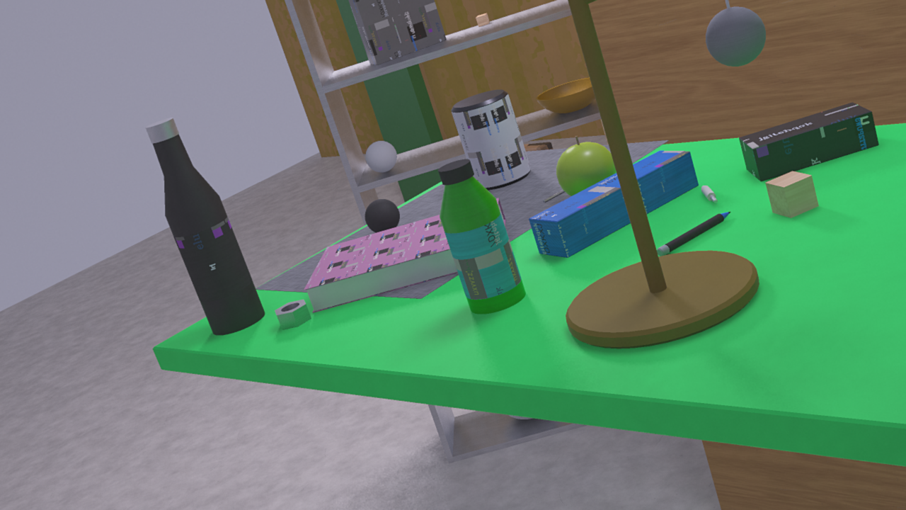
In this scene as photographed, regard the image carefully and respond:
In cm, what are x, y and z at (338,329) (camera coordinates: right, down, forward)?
(-11.2, 7.3, 113.7)

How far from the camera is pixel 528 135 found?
2.380 metres

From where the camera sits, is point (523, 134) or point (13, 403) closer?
point (523, 134)

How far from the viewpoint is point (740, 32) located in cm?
82.3

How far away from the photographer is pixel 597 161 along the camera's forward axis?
4.100 feet

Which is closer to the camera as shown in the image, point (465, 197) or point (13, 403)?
point (465, 197)

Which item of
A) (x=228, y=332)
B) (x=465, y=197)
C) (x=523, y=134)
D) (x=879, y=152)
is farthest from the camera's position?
(x=523, y=134)

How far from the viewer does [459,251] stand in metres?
1.034

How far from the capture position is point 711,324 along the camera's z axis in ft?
2.846

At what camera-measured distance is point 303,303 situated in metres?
1.194

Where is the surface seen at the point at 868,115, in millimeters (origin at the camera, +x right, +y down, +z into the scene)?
(408, -136, 1137)

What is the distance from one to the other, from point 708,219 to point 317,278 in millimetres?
412

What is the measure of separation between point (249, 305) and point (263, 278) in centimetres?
339.9

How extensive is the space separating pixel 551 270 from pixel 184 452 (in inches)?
89.79

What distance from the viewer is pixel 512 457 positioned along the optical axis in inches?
100.36

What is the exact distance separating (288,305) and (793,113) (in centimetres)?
82.4

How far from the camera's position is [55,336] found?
4.756m
